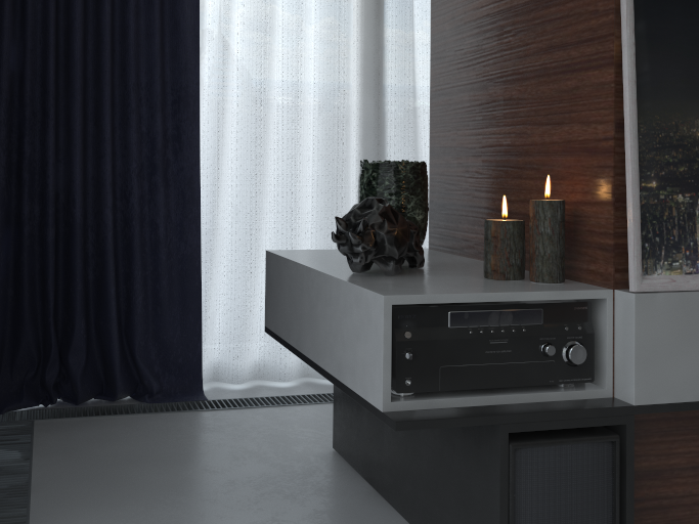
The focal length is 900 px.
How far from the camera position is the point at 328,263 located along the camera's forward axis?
6.45 ft

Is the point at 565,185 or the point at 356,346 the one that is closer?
the point at 356,346

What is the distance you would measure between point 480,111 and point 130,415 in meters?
1.33

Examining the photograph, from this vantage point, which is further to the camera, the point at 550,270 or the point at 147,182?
the point at 147,182

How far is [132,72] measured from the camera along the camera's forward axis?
266 centimetres

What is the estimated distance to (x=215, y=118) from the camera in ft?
9.39

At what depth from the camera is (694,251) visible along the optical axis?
5.33 ft

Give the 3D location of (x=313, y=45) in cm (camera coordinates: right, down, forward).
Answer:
(-12, -73, 299)

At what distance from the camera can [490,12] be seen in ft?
6.56

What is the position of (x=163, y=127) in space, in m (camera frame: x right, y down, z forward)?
(-0.57, -0.41, 2.73)

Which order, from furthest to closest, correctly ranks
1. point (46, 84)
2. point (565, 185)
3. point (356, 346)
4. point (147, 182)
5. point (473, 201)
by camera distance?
point (147, 182) > point (46, 84) > point (473, 201) > point (565, 185) > point (356, 346)

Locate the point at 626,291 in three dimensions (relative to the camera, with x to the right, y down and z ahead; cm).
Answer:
(48, 5, 161)

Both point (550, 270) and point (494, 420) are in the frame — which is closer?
point (494, 420)

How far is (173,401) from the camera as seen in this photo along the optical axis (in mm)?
2762

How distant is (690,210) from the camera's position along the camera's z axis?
1.62 metres

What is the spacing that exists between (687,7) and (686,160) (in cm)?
27

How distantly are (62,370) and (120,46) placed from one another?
3.28 ft

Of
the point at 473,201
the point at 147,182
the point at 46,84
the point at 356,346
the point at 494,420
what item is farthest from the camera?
the point at 147,182

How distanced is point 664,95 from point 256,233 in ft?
5.22

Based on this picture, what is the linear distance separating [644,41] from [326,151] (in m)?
1.54

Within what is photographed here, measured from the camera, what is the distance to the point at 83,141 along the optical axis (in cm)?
265

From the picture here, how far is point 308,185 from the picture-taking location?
3023 millimetres

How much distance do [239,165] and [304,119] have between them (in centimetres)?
26
